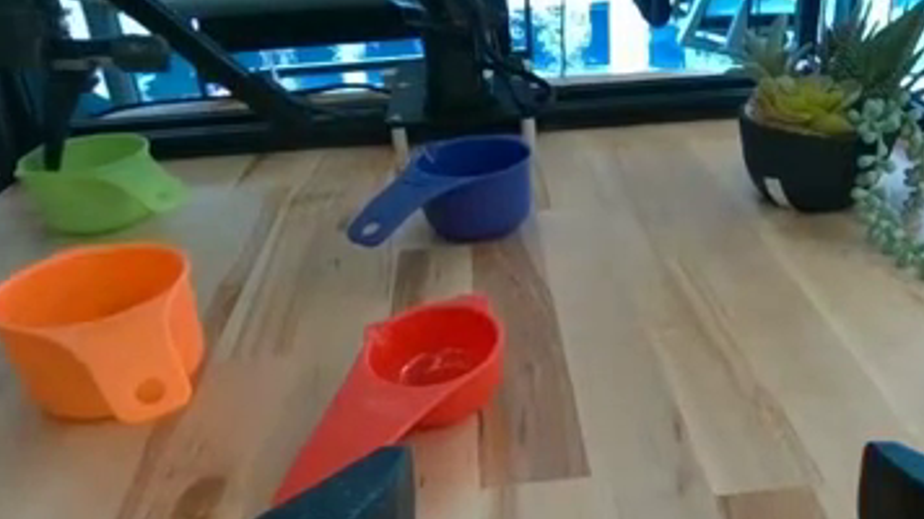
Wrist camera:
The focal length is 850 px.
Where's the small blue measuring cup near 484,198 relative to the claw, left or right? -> left
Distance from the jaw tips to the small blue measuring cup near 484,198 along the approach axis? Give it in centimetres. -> 40.9
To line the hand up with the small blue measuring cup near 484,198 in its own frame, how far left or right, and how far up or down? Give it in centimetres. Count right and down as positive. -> -6.1, 4.6
